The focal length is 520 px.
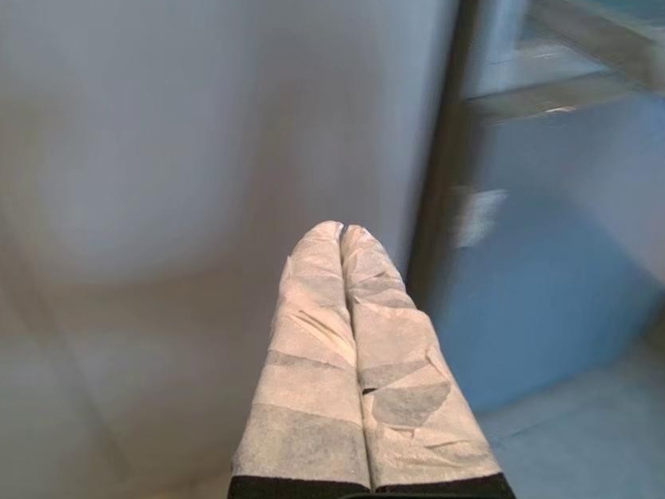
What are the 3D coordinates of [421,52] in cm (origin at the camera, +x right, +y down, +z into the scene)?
(9.6, -21.6, 58.7)

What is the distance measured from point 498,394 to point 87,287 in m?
0.906

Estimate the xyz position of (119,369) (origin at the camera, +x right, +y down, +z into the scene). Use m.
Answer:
(-0.295, 0.166, 0.691)

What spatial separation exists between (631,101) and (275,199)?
0.455 metres

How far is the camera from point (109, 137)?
0.477 m

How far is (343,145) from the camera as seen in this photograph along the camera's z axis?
0.620 meters

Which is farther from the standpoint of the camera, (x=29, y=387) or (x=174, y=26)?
(x=29, y=387)

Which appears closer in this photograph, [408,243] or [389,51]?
[389,51]

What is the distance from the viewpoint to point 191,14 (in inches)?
17.53

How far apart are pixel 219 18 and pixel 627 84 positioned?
1.695ft

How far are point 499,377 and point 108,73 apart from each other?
935mm

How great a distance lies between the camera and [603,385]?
129.8 centimetres

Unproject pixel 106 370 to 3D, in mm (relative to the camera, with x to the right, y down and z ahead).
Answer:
(-308, 165, 679)

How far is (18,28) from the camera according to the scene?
0.388m

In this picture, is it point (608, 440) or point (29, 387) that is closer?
point (29, 387)

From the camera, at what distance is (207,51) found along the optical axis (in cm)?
47.2

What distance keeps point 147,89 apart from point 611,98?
1.781 feet

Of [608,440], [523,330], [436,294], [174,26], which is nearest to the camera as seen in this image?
[174,26]

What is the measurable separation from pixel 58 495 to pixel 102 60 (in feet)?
2.476

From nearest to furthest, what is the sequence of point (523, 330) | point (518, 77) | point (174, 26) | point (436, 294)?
point (174, 26), point (518, 77), point (436, 294), point (523, 330)

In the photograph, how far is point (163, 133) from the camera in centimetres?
50.0

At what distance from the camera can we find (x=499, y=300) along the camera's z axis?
2.824ft

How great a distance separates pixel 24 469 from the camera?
742 millimetres
